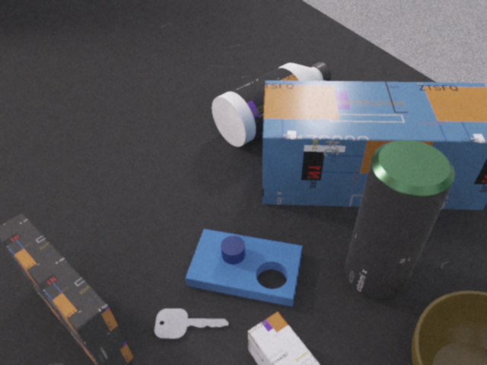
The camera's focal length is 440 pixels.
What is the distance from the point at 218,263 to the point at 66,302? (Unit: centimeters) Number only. 13.7
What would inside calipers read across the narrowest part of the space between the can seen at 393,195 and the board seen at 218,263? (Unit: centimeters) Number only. 3.9
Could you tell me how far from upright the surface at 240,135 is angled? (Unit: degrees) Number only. 0
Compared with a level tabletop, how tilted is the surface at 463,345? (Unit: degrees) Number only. 2
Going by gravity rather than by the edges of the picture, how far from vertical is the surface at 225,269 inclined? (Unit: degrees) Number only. 90
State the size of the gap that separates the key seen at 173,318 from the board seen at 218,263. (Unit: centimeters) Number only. 2.4
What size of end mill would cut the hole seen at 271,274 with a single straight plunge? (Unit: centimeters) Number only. 2.7
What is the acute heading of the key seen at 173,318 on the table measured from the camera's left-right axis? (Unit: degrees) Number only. 1
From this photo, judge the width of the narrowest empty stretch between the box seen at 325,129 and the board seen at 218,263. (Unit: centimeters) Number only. 5.1
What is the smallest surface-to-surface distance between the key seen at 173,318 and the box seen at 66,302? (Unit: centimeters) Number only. 2.3
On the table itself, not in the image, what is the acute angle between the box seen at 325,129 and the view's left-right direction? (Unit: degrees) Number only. 3
